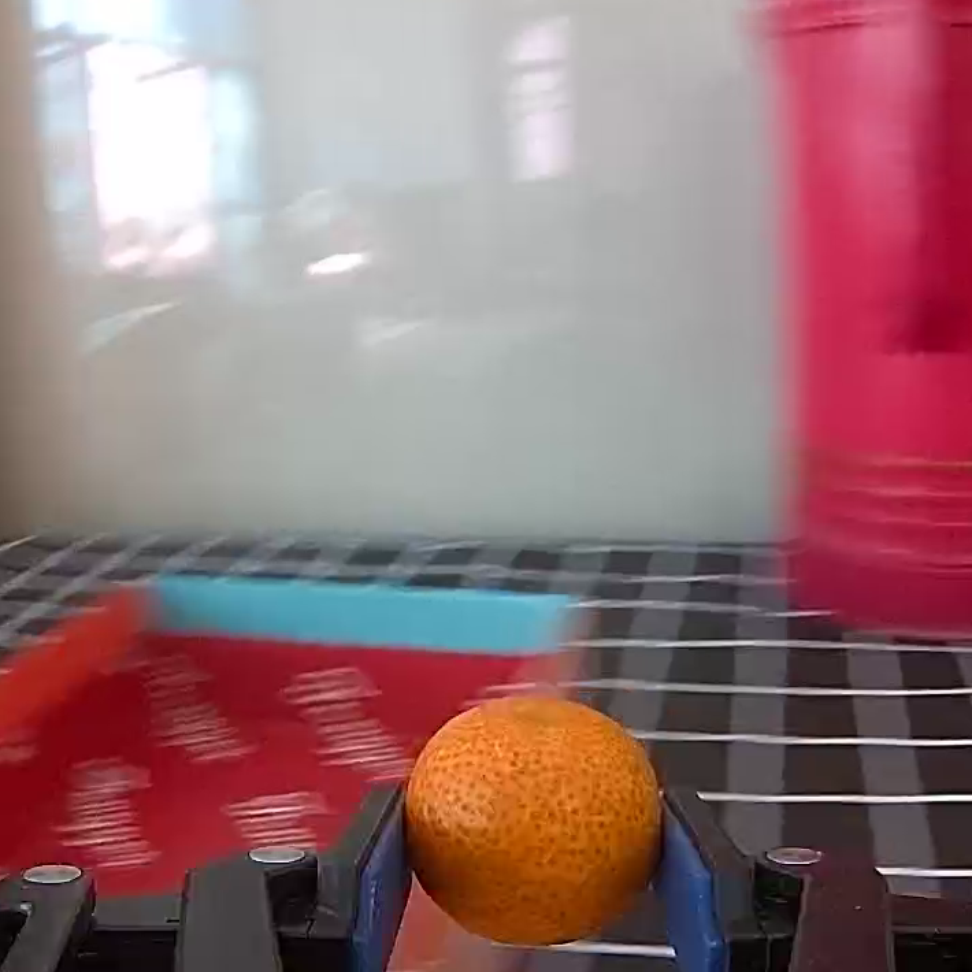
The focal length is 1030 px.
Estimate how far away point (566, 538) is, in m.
0.575
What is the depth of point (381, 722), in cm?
35.1
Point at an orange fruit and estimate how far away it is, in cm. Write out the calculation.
Pixel: (531, 796)
Endpoints: (405, 820), (661, 820)
Span in the image = 661 − 405 = 256 px
Actual span ≈ 3.2 cm
Depth = focal length × actual span / span in the image = 1030 × 3.2 / 256 = 12.9 cm
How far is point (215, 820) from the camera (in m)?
0.306
